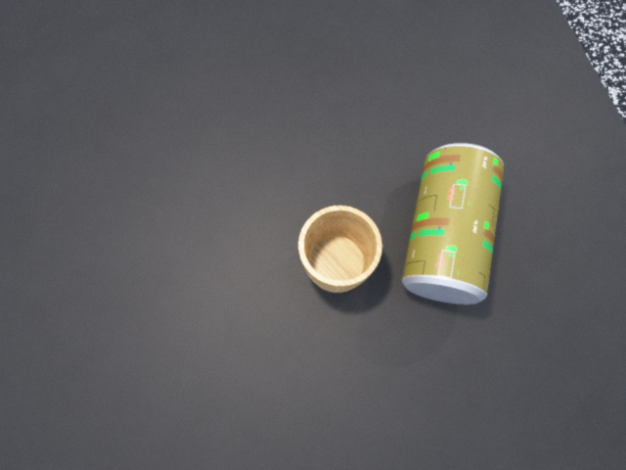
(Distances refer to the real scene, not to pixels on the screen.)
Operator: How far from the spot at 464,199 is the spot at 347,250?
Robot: 0.108 m
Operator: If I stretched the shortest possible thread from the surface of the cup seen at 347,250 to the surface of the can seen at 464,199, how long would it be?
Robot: 0.025 m
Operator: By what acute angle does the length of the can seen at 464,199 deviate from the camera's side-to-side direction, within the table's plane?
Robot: 76 deg
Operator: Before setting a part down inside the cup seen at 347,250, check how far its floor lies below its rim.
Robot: 0.055 m
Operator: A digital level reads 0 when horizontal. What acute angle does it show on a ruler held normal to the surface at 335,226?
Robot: 6 deg
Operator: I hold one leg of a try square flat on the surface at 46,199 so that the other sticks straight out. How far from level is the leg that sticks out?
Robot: 90 deg
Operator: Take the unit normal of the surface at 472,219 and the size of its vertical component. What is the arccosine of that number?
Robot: 11 deg
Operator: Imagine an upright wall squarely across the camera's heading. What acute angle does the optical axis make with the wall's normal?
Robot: 72 deg
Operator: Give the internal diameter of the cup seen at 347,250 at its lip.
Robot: 0.056 m
